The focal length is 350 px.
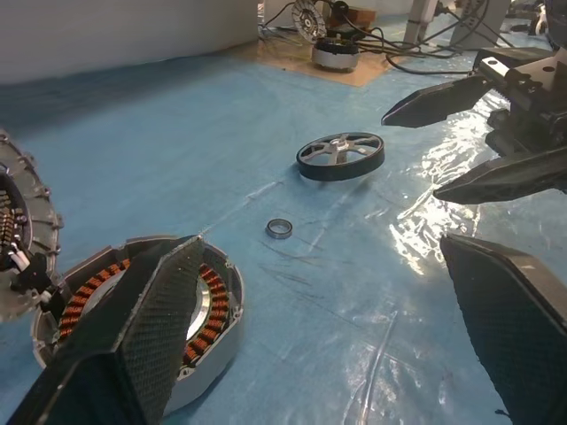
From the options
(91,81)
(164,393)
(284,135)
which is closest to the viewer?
(164,393)

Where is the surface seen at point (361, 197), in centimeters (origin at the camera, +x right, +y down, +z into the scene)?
(6.8, -1.4, 30.4)

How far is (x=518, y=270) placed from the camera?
0.237ft

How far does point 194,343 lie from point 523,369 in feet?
0.40

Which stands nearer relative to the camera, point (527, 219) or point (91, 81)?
point (527, 219)

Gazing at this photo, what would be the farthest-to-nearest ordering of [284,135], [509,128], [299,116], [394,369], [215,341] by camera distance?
[299,116]
[284,135]
[509,128]
[394,369]
[215,341]

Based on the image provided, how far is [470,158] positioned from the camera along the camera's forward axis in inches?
15.02

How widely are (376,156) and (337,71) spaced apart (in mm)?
400

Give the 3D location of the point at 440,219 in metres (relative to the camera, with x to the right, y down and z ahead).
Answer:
(0.130, 0.004, 0.286)

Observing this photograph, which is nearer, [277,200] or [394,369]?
[394,369]

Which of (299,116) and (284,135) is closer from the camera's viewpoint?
(284,135)

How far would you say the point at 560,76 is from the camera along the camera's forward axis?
0.20m

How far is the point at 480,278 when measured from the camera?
84 mm

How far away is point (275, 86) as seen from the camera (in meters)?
0.54

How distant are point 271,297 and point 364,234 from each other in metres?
0.09

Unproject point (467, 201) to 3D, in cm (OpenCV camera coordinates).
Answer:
(10.2, -0.7, 19.2)

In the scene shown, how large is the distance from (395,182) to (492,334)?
0.26 m

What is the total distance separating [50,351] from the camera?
141 millimetres

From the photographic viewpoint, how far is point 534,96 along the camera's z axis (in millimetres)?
198

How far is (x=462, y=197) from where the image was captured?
0.19 m

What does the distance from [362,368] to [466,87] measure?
0.630ft

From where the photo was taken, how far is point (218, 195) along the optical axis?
0.29 m

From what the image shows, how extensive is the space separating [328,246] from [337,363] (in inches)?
3.54
